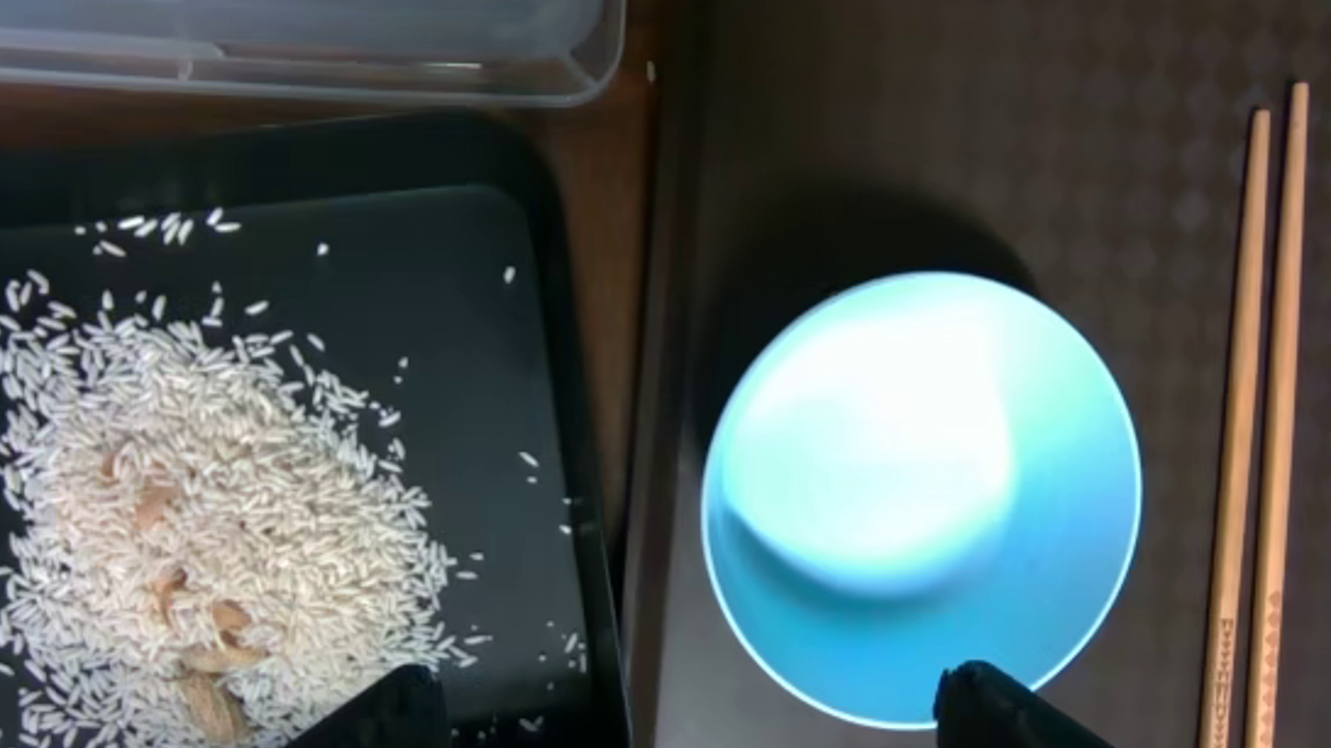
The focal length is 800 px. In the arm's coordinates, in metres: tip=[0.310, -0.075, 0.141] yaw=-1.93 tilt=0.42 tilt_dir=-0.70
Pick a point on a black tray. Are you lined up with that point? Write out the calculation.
Black tray: pixel (597, 592)
Spot straight below the gripper: (609, 502)
Gap right in the picture ≈ -0.004 m
Gap up in the picture ≈ -0.028 m
Picture right, in the arm's axes = (cos(yaw), sin(yaw)) = (cos(-1.93), sin(-1.93)) = (-0.352, -0.936)
Picture up, in the arm's axes = (-sin(yaw), cos(yaw)) = (0.936, -0.352)
Move = gap right * picture right + gap up * picture up = -0.004 * (-0.352, -0.936) + (-0.028) * (0.936, -0.352) = (-0.025, 0.014) m
Goal = tip + move = (0.310, -0.075) + (-0.025, 0.014) = (0.285, -0.061) m
Length of the move = sqrt((-0.025)^2 + 0.014^2) = 0.029 m
Lined up (within 0.02 m)? 0.029 >= 0.02, so no
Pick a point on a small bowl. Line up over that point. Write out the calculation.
Small bowl: pixel (921, 495)
Spot straight below the gripper: (609, 502)
Gap right in the picture ≈ 0.100 m
Gap up in the picture ≈ 0.002 m
Picture right, in the arm's axes = (cos(yaw), sin(yaw)) = (cos(-1.93), sin(-1.93)) = (-0.352, -0.936)
Picture up, in the arm's axes = (-sin(yaw), cos(yaw)) = (0.936, -0.352)
Move = gap right * picture right + gap up * picture up = 0.100 * (-0.352, -0.936) + 0.002 * (0.936, -0.352) = (-0.033, -0.094) m
Goal = tip + move = (0.310, -0.075) + (-0.033, -0.094) = (0.277, -0.169) m
Length of the move = sqrt((-0.033)^2 + (-0.094)^2) = 0.100 m
Lined up already (within 0.02 m)? 0.100 >= 0.02, so no
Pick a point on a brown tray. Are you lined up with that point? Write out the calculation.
Brown tray: pixel (926, 130)
Spot straight below the gripper: (609, 502)
Gap right in the picture ≈ 0.098 m
Gap up in the picture ≈ 0.117 m
Picture right, in the arm's axes = (cos(yaw), sin(yaw)) = (cos(-1.93), sin(-1.93)) = (-0.352, -0.936)
Picture up, in the arm's axes = (-sin(yaw), cos(yaw)) = (0.936, -0.352)
Move = gap right * picture right + gap up * picture up = 0.098 * (-0.352, -0.936) + 0.117 * (0.936, -0.352) = (0.075, -0.133) m
Goal = tip + move = (0.310, -0.075) + (0.075, -0.133) = (0.385, -0.208) m
Length of the move = sqrt(0.075^2 + (-0.133)^2) = 0.153 m
Lined up (within 0.02 m)? 0.153 >= 0.02, so no
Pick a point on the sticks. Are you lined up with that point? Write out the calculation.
Sticks: pixel (1241, 424)
Spot straight below the gripper: (609, 502)
Gap right in the picture ≈ 0.217 m
Gap up in the picture ≈ 0.025 m
Picture right, in the arm's axes = (cos(yaw), sin(yaw)) = (cos(-1.93), sin(-1.93)) = (-0.352, -0.936)
Picture up, in the arm's axes = (-sin(yaw), cos(yaw)) = (0.936, -0.352)
Move = gap right * picture right + gap up * picture up = 0.217 * (-0.352, -0.936) + 0.025 * (0.936, -0.352) = (-0.053, -0.212) m
Goal = tip + move = (0.310, -0.075) + (-0.053, -0.212) = (0.257, -0.287) m
Length of the move = sqrt((-0.053)^2 + (-0.212)^2) = 0.219 m
Lined up (within 0.02 m)? 0.219 >= 0.02, so no
